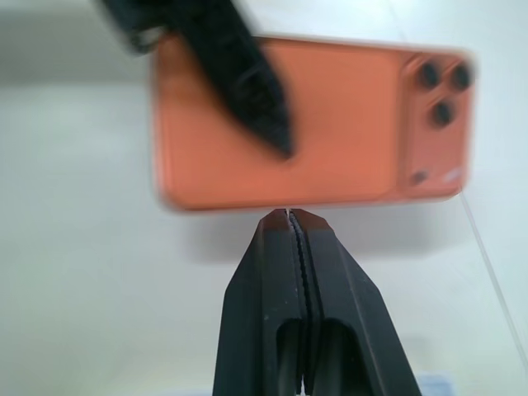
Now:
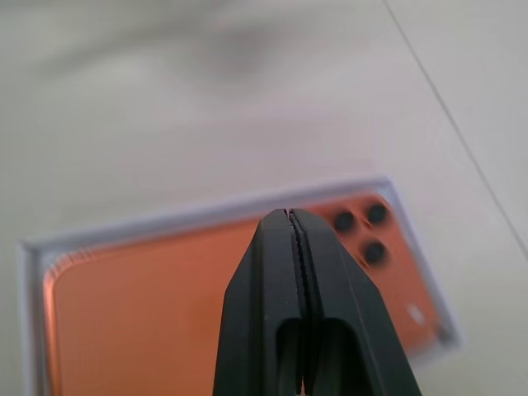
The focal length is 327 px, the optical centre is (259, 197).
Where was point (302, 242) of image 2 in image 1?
on the gripper
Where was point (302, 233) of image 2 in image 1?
on the gripper
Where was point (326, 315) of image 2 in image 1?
on the gripper
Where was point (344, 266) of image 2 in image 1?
on the gripper
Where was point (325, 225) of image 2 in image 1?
on the gripper
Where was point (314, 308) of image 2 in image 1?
on the gripper
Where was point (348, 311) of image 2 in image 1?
on the gripper
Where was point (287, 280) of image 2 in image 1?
on the gripper
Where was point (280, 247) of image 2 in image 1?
on the gripper
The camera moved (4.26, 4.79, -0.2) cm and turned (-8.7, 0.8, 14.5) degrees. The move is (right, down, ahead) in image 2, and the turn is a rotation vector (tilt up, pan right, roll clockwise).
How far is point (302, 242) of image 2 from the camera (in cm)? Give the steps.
Same point in image 1: it moves with the camera, so can't triangulate
Depth ≈ 7.4 cm
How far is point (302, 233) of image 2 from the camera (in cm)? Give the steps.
Same point in image 1: it moves with the camera, so can't triangulate
Depth ≈ 7.7 cm
